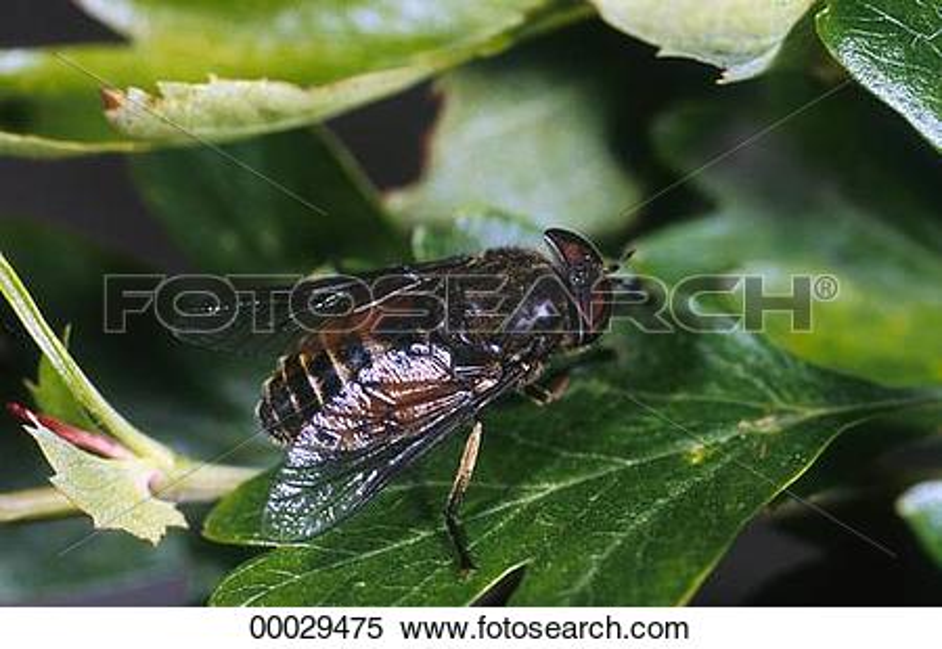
Input: Report the depth value at the fly on leaf. Answer in millimetres. No need to be exact. Write numbers in words.
Output: one hundred nineteen millimetres
